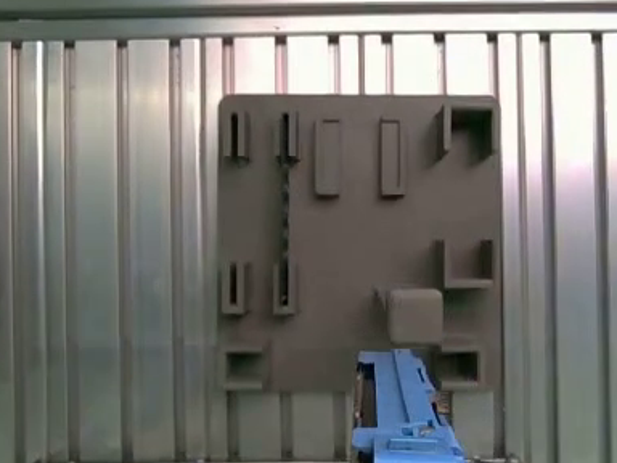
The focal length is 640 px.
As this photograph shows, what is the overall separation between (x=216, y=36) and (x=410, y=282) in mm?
233

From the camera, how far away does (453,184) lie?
459mm

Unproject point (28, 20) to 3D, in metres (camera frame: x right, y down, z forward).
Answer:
(-0.211, -0.160, 0.501)

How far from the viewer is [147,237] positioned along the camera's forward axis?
48.2 centimetres

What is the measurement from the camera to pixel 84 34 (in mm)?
490

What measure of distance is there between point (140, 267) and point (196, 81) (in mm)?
144

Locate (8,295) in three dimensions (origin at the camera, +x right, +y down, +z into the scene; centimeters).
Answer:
(-22.1, 4.7, 48.8)

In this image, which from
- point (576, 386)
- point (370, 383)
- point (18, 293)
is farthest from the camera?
point (18, 293)

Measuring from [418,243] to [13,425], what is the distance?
1.073ft

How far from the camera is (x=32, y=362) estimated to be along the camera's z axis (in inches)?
19.08

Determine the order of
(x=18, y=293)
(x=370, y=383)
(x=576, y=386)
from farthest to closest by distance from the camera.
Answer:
1. (x=18, y=293)
2. (x=576, y=386)
3. (x=370, y=383)

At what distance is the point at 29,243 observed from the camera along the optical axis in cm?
48.8

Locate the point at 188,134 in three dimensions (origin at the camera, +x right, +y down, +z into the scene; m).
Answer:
(-0.088, -0.072, 0.482)

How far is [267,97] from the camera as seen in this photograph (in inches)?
18.54

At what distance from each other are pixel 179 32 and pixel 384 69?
6.11 inches

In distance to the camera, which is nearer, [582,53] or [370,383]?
[370,383]

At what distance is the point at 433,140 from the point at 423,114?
0.066ft

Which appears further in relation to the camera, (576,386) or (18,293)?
(18,293)

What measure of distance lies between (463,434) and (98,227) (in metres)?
0.310

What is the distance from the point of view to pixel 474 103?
1.410 feet

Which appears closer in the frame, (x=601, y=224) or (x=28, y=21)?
(x=601, y=224)

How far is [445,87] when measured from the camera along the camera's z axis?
471mm

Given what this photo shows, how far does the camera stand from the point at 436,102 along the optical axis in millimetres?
461
